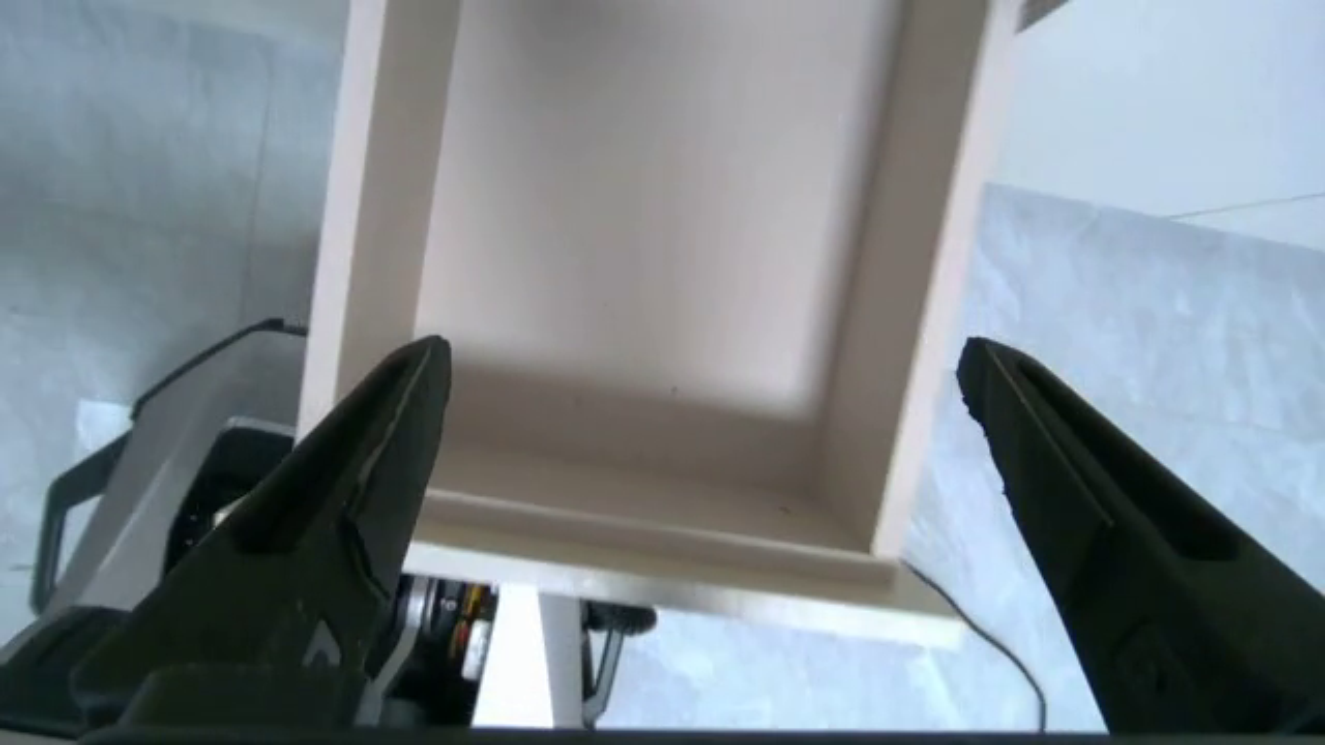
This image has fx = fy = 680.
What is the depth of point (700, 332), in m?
0.531
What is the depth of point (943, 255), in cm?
37.7
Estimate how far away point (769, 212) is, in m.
0.525
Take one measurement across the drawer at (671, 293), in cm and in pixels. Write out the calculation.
Physical size ≈ 34.9 cm
Endpoints: (320, 261), (953, 320)
Size in pixels = √((953 - 320)² + (320 - 261)²) = 636 px
